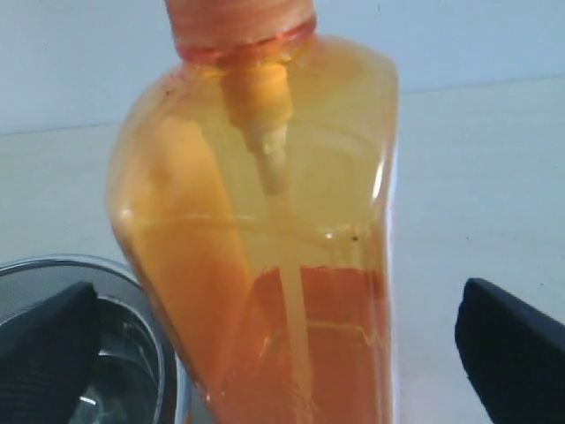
Find out if pixel (87, 264) is farther than 40 centimetres from the camera
nope
Find out if pixel (414, 65) is farther than 21 centimetres from the camera
yep
Find out if pixel (415, 345) is farther than 17 centimetres from the camera
nope
Find out if pixel (417, 92) is farther than 28 centimetres from the camera
yep
Find out if pixel (494, 15) is farther than 20 centimetres from the camera
yep
Find out if pixel (357, 146) is farther than 18 centimetres from the camera
yep
